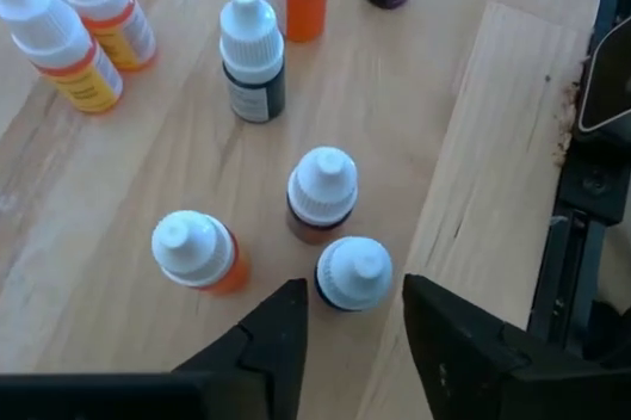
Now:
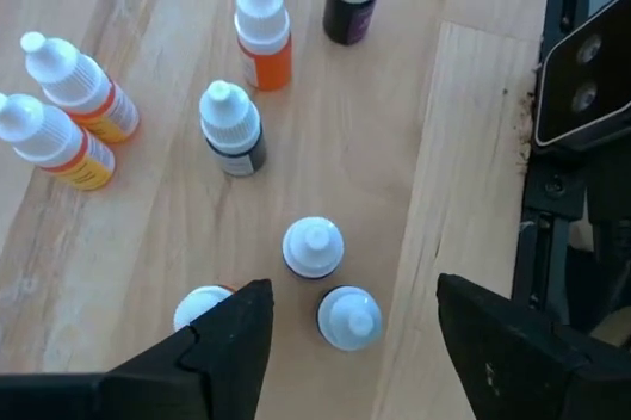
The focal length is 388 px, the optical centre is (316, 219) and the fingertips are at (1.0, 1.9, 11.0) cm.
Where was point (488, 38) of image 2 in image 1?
[535, 22]
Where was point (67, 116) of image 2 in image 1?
[78, 17]
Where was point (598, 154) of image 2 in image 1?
out of view
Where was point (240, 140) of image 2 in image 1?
[259, 64]
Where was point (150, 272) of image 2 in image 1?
[140, 207]
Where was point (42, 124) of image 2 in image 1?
[47, 8]
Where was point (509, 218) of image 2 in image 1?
[540, 211]
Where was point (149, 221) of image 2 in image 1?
[148, 154]
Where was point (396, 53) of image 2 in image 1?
[436, 23]
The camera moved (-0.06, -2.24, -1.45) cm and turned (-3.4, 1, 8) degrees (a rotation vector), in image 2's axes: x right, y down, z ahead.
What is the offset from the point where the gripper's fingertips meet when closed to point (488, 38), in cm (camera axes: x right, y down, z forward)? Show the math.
Same point in image 1: (535, 22)
Lens distortion: small
With the camera's turn undone = (535, 22) rotated by (3.4, -1, -8) degrees = (502, -35)
Parallax in y = -35 − 38 = -73 px
Pixels from centre = -35 − 219 = -254 px
Depth = (focal length × move down − pixels from centre × move ahead) / parallax = (388 × (-2.24) − (-254) × (-1.45)) / (-73) = (-869.12 − 368.3) / (-73) = -1237.42 / (-73) = 17.0 cm
Right of the camera = (x − centre x) × depth / focal length = (488 − 316) × 17.0 / 388 = 7.5 cm
Down from the camera = (y − centre y) × depth / focal length = (38 − 219) × 17.0 / 388 = -7.9 cm
From the fingertips = (right, down, depth) − fingertips = (7.5, -7.9, 17.0) − (1.0, 1.9, 11.0) = (6.5, -9.8, 6.0) cm
If I closed now, would that point be between the fingertips? no
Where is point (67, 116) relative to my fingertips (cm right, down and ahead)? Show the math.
Same point in image 1: (78, 17)
Lens distortion: small
With the camera's turn undone = (78, 17) rotated by (3.4, -1, -8) degrees = (32, 22)
Parallax in y = 22 − 116 = -94 px
Pixels from centre = 22 − 219 = -197 px
Depth = (focal length × move down − pixels from centre × move ahead) / parallax = (388 × (-2.24) − (-197) × (-1.45)) / (-94) = (-869.12 − 285.65) / (-94) = -1154.77 / (-94) = 12.3 cm
Right of the camera = (x − centre x) × depth / focal length = (67 − 316) × 12.3 / 388 = -7.9 cm
Down from the camera = (y − centre y) × depth / focal length = (116 − 219) × 12.3 / 388 = -3.3 cm
From the fingertips = (right, down, depth) − fingertips = (-7.9, -3.3, 12.3) − (1.0, 1.9, 11.0) = (-8.9, -5.2, 1.3) cm
If I closed now, would that point be between the fingertips? no
